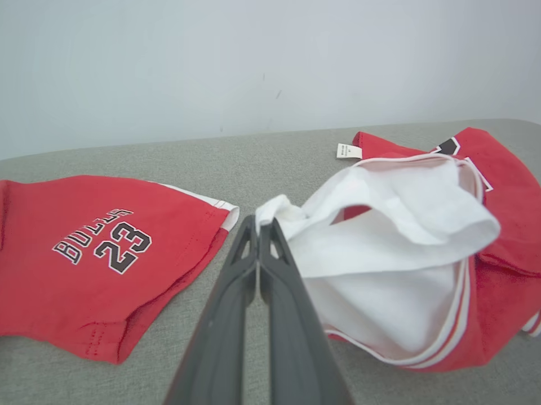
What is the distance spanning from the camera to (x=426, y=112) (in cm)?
68.1

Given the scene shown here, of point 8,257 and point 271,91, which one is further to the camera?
point 271,91

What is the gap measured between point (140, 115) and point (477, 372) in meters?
0.551

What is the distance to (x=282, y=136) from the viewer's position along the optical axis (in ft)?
1.315

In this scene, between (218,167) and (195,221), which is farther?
(218,167)

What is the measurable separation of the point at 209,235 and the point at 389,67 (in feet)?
1.824

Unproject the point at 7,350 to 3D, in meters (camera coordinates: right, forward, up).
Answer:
(-0.165, 0.158, -0.094)

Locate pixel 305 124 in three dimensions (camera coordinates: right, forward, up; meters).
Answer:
(0.074, 0.603, 0.171)

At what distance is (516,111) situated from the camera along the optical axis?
0.770m

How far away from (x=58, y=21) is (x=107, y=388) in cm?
48.2

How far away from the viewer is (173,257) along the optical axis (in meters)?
0.205

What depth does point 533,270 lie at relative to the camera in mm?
168

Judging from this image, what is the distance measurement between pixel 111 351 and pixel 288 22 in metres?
0.519

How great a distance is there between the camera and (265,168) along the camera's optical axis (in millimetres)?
317

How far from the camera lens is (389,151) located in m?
0.344

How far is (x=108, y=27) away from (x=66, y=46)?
2.82 inches

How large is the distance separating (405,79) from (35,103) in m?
0.715

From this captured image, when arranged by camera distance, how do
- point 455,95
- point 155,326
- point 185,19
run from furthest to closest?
point 455,95 > point 185,19 > point 155,326

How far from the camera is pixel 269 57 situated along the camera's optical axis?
49.2cm

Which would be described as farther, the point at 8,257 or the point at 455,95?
the point at 455,95

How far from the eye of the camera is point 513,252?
6.98 inches

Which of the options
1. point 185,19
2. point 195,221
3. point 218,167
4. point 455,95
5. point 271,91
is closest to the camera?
point 195,221

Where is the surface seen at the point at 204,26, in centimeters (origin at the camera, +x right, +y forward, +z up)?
(-10.7, 42.9, 28.6)
